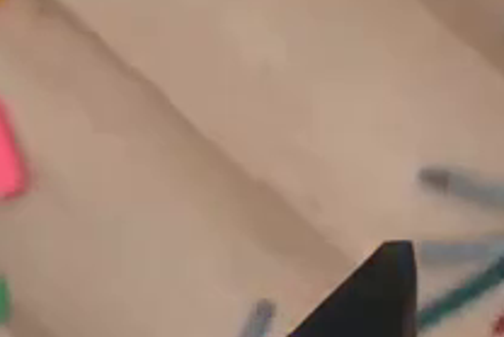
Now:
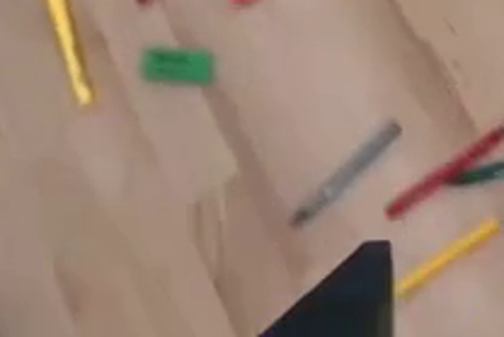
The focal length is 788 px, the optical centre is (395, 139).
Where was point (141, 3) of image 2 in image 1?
out of view
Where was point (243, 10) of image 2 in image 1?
[15, 205]
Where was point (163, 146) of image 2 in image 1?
out of view
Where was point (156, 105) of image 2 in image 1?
out of view
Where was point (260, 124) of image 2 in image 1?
out of view
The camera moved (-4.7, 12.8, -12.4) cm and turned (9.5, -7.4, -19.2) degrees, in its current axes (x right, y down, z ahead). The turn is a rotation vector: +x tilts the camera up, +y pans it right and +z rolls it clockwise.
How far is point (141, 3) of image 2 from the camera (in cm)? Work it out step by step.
Same point in image 1: out of view, so can't triangulate
Depth ≈ 54.4 cm
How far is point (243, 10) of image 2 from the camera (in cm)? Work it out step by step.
Same point in image 1: (15, 205)
Lens distortion: small
Corrected for the turn = (15, 205) rotated by (-9.5, 7.4, 19.2) degrees = (106, 221)
Shift in y = 221 - 10 = 211 px
Pixels from centre = 221 - 139 = 82 px
Depth = (focal length · move down - pixels from centre · move ahead) / shift = (788 · 12.8 - 82 · (-12.4)) / 211 = (10086.4 - (-1016.8)) / 211 = 11103.2 / 211 = 52.6 cm
